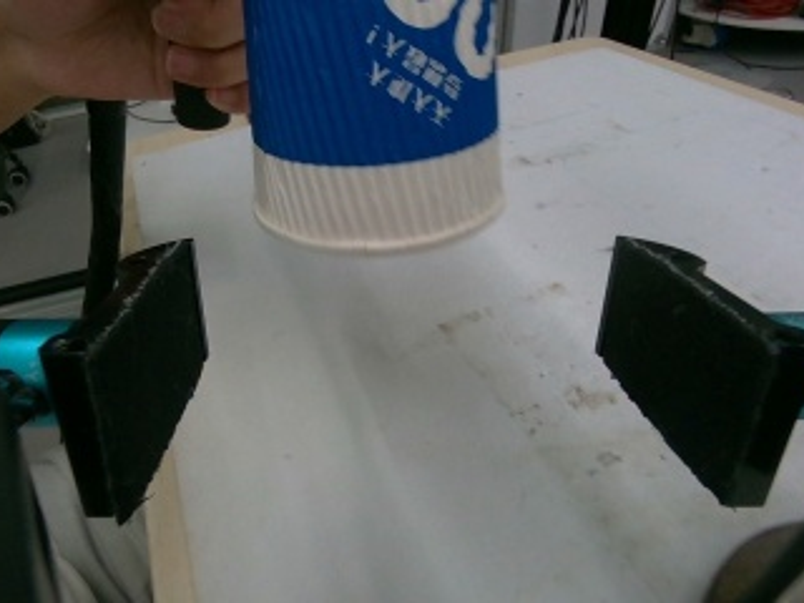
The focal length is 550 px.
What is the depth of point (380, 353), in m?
0.271
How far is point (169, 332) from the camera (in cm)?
9.5
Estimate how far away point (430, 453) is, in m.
0.224
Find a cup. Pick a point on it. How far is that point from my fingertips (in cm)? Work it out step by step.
Where the fingertips would meet: at (402, 332), depth ≈ 11.2 cm
Cup: at (373, 119), depth ≈ 12.5 cm
Ahead = object depth − fingertip depth = 12.5 − 11.2 = 1.3 cm
Right of the fingertips ≈ -0.6 cm
Down from the fingertips ≈ -4.8 cm
Distance = √(ahead² + right² + down²) = √(1.3² + (-0.6)² + (-4.8)²) = 5.0 cm
